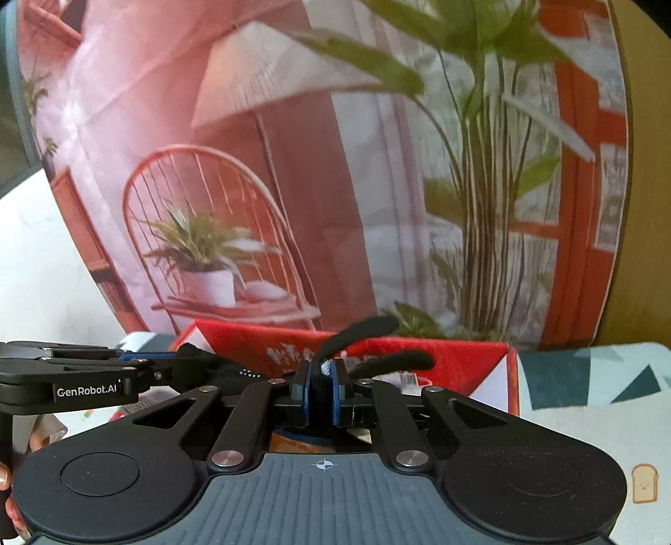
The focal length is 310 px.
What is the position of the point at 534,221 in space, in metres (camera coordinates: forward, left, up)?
(0.320, -0.267, 0.091)

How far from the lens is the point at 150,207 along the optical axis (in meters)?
0.524

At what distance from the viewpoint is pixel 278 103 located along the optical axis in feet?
1.137

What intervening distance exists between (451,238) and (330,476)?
386mm

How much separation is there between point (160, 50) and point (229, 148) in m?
0.213

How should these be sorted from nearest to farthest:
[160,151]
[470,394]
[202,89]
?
[470,394] < [202,89] < [160,151]

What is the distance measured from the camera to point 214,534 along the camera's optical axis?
0.037m

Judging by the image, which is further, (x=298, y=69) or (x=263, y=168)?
(x=263, y=168)

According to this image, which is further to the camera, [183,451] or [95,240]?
[95,240]

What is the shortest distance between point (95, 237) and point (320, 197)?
617 mm

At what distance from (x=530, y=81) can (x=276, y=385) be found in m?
0.381

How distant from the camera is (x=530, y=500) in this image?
3.8cm

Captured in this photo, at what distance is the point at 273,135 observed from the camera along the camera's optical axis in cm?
37.7

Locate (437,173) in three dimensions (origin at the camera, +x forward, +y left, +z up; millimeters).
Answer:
(341, -140, 145)

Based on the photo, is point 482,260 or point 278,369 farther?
point 482,260

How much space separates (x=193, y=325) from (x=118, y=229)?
1.531ft

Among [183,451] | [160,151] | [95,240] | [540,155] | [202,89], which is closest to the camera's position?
[183,451]

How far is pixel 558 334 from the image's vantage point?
38.6 cm

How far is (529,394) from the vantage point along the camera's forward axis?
270 millimetres

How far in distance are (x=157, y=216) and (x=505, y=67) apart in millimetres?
602

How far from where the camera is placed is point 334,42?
0.912 feet

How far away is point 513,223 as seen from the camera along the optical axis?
1.096 ft

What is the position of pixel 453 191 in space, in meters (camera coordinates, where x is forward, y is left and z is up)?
(0.346, -0.162, 0.125)
